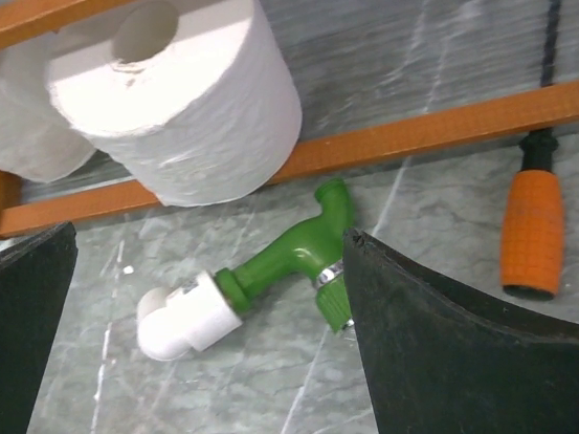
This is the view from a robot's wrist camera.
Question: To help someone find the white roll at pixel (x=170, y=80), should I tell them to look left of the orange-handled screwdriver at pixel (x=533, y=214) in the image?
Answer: yes

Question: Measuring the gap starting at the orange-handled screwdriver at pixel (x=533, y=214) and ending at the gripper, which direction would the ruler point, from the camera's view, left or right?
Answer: left

